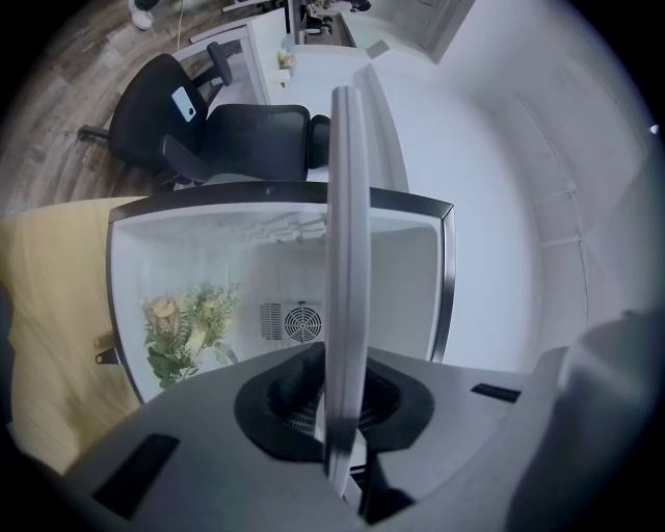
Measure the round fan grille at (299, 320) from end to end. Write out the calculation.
Physical span ≈ 7.7 cm
Edge pixels: (291, 311), (315, 336)
Span in pixels = √((315 - 291)² + (336 - 311)²) = 35 px
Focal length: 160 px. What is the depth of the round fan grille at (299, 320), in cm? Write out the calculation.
Distance from the camera = focal length · physical span / span in pixels = 160 · 7.7 / 35 = 35.2 cm
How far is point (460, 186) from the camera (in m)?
0.69
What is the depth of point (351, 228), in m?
0.06
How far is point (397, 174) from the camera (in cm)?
71.3
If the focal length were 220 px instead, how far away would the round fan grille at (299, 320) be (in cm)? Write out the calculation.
Distance from the camera = focal length · physical span / span in pixels = 220 · 7.7 / 35 = 48.4 cm
